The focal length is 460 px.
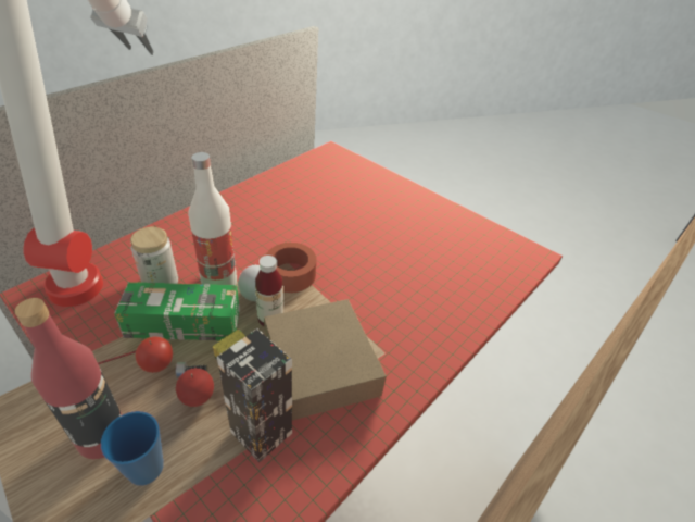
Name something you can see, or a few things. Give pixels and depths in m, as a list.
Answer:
- box (257,393): 0.582 m
- jar (153,256): 0.864 m
- cup (131,445): 0.669 m
- bottle (211,227): 0.836 m

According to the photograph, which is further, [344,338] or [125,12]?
[125,12]

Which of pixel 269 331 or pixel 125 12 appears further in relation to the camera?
pixel 125 12

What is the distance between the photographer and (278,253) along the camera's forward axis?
39.48 inches

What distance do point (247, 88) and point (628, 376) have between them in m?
1.885

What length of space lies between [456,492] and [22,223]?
59.25 inches

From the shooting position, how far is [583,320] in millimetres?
2225

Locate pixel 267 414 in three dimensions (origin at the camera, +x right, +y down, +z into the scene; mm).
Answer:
(-113, 215, 636)

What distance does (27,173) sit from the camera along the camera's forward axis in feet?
2.462

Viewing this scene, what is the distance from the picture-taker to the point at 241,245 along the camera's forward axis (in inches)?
42.24

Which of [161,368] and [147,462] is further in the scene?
[161,368]

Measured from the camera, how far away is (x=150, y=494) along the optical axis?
650 mm

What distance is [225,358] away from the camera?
0.597m

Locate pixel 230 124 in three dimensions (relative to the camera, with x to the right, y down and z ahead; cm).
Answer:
(-32.4, -37.5, 124.9)

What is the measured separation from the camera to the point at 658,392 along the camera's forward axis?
6.431 ft

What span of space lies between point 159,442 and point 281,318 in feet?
0.970

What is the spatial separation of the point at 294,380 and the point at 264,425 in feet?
0.364

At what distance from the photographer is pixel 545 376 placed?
1965 millimetres
